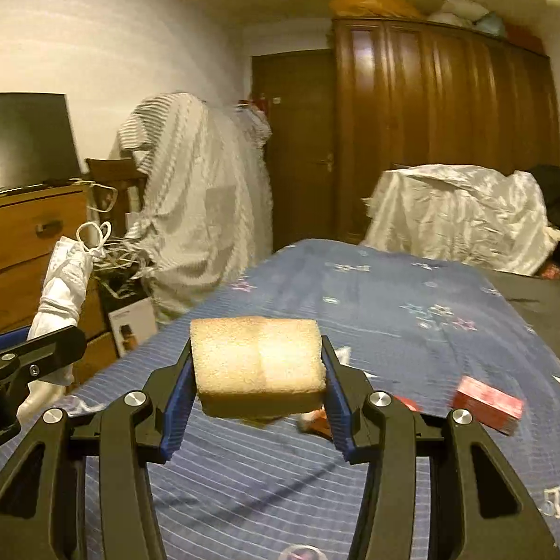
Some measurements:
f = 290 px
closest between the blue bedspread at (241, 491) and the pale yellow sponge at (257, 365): pale yellow sponge
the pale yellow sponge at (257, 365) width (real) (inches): 1.7
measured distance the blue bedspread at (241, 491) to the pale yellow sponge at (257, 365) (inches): 9.9
